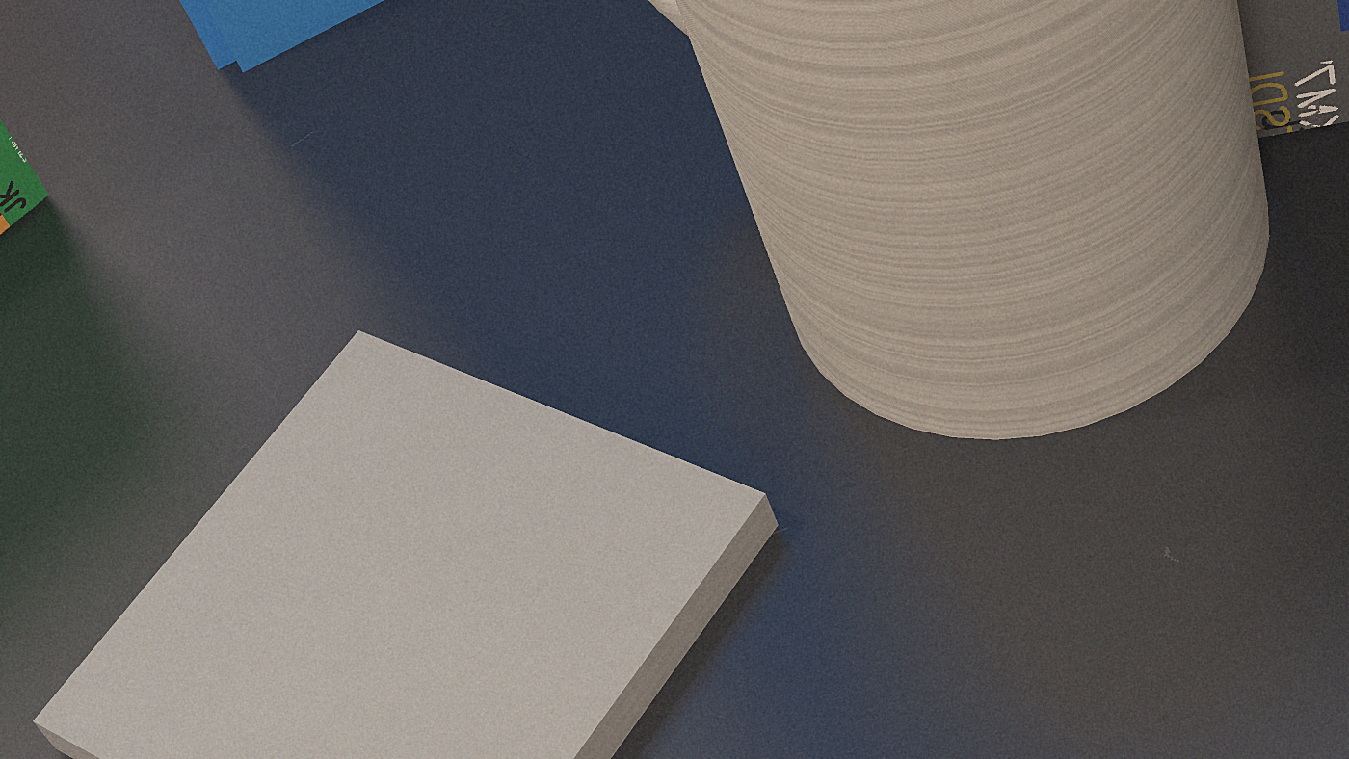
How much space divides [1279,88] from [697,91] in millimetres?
92

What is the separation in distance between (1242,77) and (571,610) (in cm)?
11.1

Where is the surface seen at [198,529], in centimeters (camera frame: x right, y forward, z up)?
(-6.7, 38.2, -2.1)

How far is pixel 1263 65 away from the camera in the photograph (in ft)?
1.225

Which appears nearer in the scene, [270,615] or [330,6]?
[270,615]

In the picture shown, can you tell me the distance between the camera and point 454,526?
1.214 feet

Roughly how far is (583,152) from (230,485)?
78mm

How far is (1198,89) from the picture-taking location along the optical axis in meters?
0.332

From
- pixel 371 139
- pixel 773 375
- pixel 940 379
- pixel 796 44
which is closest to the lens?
pixel 796 44

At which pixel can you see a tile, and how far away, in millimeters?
[418, 585], 365 millimeters

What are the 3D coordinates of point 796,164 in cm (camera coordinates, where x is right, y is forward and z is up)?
(1.5, 33.3, 2.6)

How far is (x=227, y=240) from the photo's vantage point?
0.429 metres

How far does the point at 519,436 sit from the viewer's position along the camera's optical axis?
37.7 cm

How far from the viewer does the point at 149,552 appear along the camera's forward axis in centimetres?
39.2

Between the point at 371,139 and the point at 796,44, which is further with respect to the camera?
the point at 371,139

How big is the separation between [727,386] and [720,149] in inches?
1.85

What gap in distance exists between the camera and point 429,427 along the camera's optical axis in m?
0.383

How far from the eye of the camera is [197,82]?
456mm
